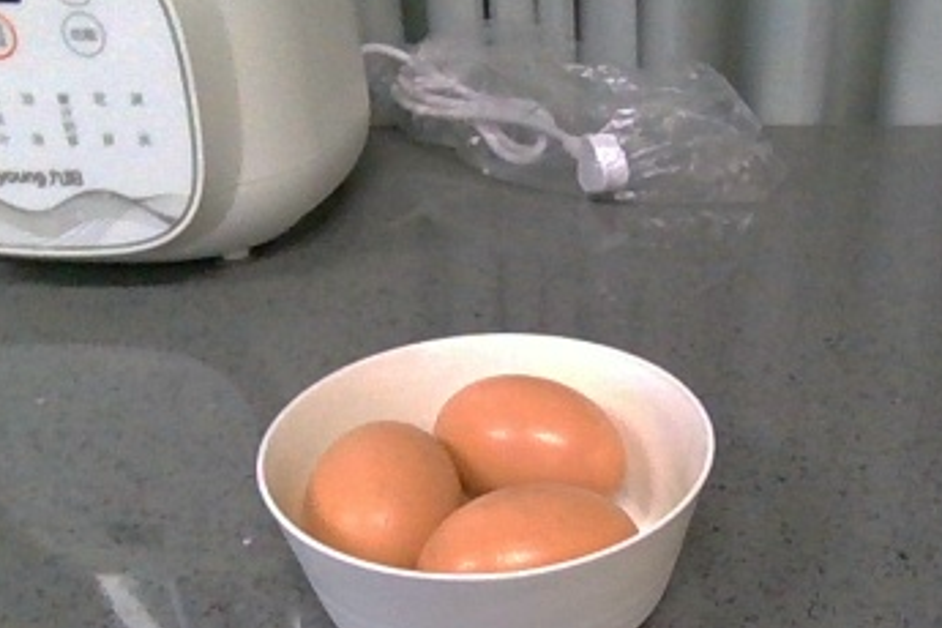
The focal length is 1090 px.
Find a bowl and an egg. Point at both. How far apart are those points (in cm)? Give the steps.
Bowl: at (520, 626), depth: about 24.8 cm
Egg: at (514, 430), depth: about 30.2 cm
Offset across the image: about 4.5 cm
Depth offset = 30.2 - 24.8 = 5.4 cm
Total distance = sqrt(offset across the image^2 + depth offset^2) = sqrt(4.5^2 + 5.4^2) = 7.0 cm
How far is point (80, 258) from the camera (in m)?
0.47
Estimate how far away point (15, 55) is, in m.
0.42
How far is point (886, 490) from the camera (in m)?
0.34
